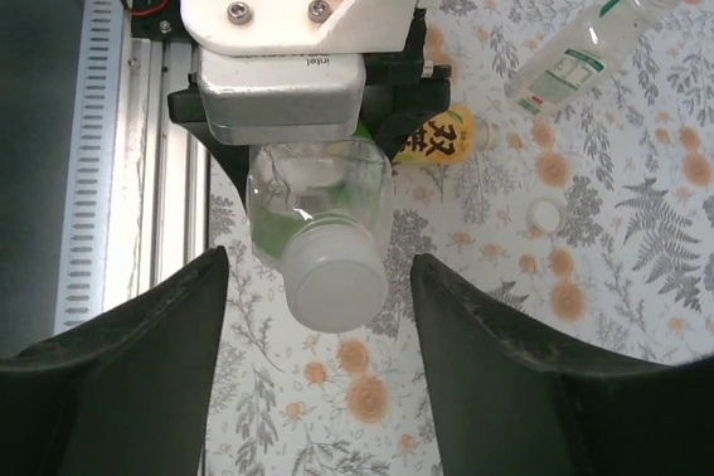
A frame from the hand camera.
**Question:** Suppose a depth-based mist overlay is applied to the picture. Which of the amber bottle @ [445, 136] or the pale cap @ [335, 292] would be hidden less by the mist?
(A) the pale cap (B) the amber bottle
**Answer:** A

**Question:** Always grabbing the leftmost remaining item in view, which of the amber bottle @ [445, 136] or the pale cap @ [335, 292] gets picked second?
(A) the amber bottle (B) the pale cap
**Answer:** A

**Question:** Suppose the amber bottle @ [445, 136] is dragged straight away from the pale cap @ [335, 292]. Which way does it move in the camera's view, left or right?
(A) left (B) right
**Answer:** B

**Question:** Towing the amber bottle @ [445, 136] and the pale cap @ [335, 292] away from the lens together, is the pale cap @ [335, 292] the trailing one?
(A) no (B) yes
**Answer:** B

